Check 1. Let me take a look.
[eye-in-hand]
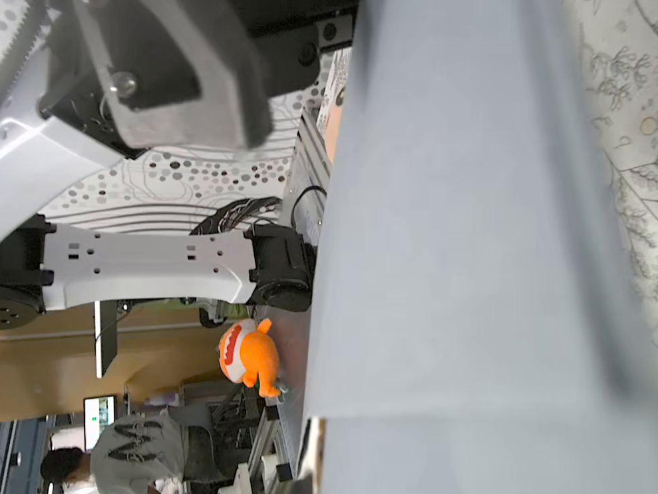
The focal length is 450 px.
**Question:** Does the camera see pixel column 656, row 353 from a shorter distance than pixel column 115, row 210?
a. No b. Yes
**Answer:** b

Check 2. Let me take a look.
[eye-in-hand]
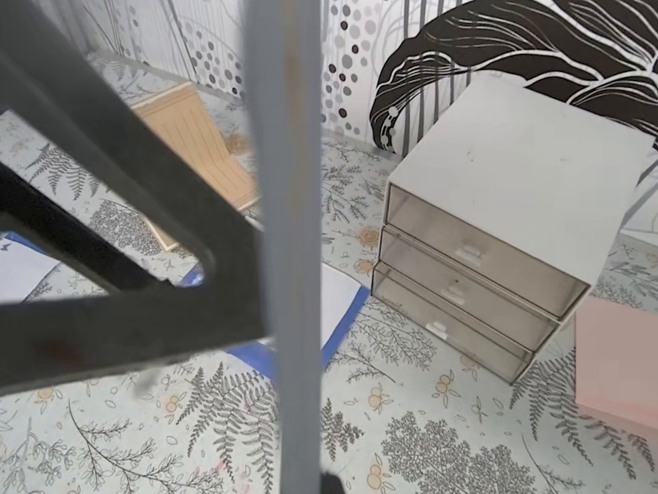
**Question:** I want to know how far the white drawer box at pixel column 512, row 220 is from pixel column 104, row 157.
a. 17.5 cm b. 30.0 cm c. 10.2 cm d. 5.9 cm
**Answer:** b

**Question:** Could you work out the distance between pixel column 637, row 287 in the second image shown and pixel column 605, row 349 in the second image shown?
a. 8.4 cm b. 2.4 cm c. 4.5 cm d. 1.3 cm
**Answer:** a

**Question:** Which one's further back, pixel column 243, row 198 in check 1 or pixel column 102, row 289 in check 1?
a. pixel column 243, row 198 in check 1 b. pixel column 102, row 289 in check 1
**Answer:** a

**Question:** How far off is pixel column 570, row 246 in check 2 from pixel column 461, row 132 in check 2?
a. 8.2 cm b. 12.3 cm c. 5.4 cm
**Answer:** b

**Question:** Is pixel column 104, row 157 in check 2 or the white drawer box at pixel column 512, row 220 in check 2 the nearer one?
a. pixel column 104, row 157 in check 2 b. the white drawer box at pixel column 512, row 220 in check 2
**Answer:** a

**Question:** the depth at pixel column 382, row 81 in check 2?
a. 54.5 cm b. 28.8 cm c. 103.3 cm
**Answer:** a

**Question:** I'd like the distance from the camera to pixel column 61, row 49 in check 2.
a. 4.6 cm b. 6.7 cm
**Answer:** b

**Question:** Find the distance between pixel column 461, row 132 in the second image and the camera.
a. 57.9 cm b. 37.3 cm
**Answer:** b

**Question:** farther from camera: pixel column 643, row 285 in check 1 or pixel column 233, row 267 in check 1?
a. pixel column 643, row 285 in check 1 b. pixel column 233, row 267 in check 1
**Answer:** b

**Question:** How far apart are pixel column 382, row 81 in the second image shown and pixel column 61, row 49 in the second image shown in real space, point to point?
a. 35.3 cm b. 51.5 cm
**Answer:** b

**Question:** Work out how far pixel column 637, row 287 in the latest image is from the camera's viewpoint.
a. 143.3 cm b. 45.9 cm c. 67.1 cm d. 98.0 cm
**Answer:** b

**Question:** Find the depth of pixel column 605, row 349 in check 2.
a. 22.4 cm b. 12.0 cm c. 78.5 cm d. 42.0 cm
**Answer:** d

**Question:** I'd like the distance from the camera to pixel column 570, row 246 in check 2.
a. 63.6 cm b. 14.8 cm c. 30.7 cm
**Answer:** c

